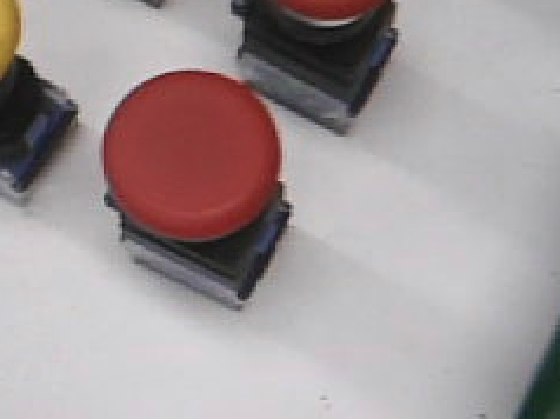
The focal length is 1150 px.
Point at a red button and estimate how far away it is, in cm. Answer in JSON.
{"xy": [194, 140], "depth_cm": 24.5}
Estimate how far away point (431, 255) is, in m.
0.318
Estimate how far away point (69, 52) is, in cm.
32.8
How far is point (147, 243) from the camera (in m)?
0.285
